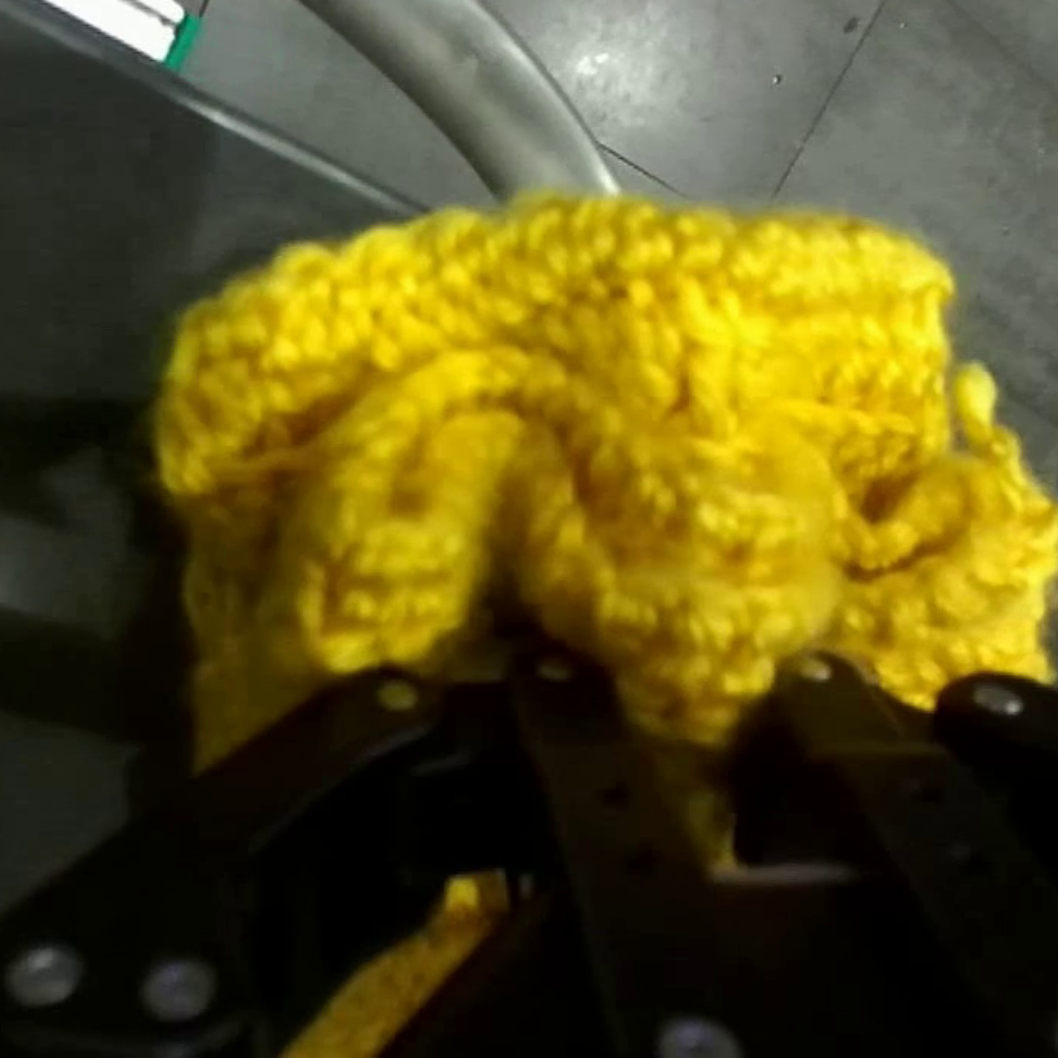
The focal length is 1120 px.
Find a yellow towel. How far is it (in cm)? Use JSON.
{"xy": [607, 412], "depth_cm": 12.9}
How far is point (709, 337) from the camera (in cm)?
13.1
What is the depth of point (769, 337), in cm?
13.6
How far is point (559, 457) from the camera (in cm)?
13.0
